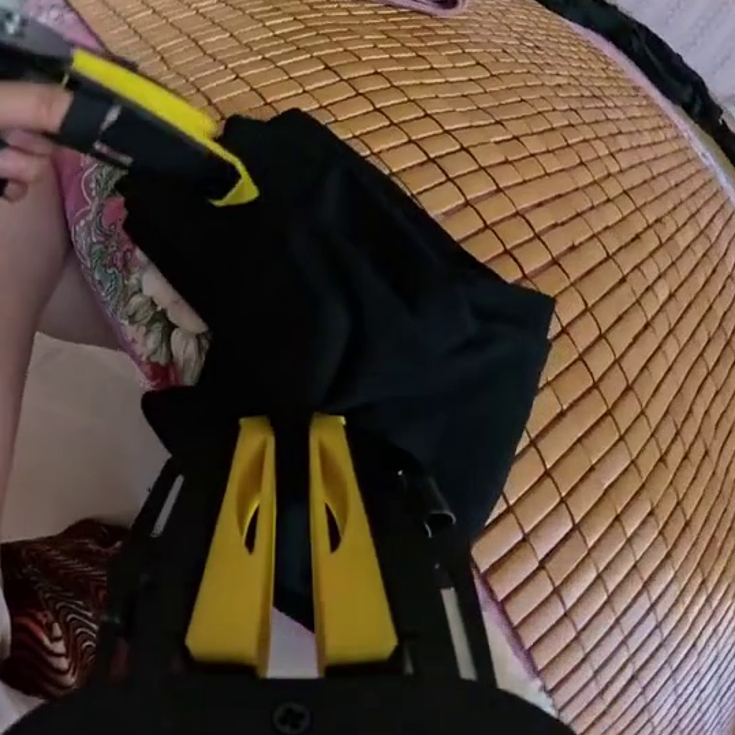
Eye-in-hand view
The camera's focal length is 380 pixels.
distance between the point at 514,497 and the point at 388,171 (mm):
196
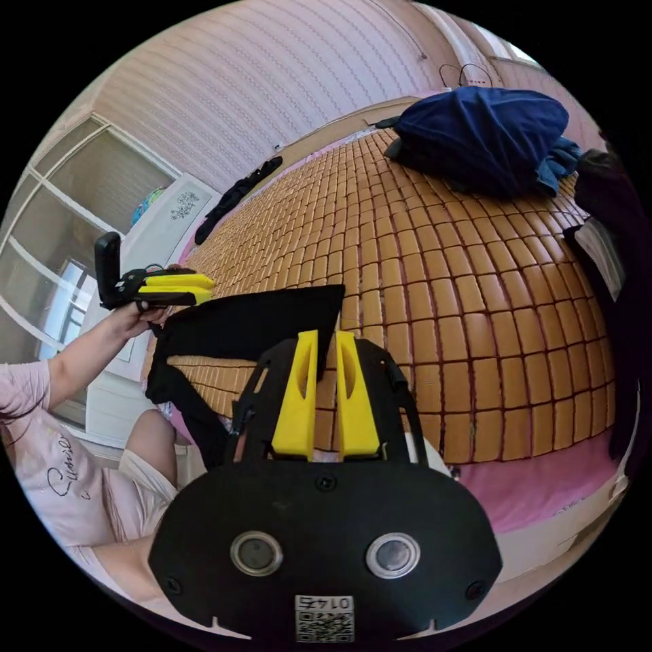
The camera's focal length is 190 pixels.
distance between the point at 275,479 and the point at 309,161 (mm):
855
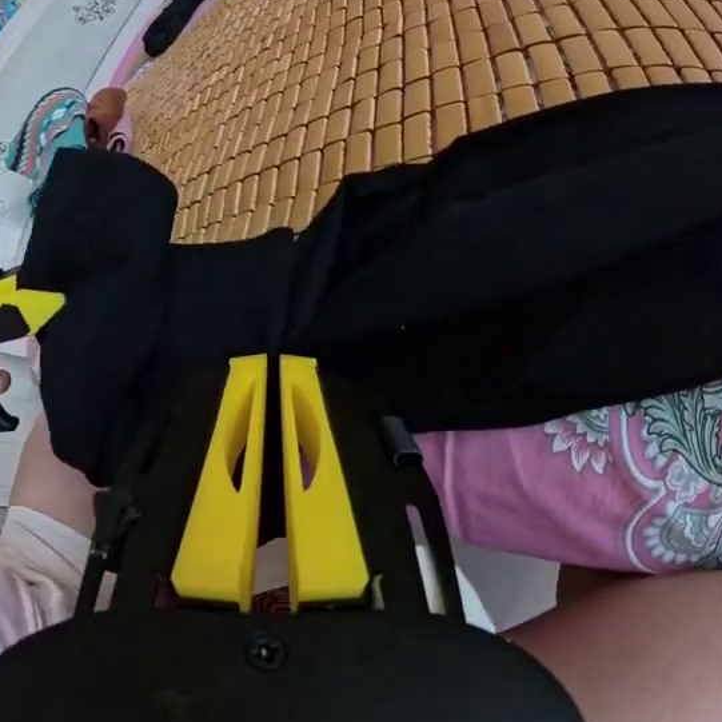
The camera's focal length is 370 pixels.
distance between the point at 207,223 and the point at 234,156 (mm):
82
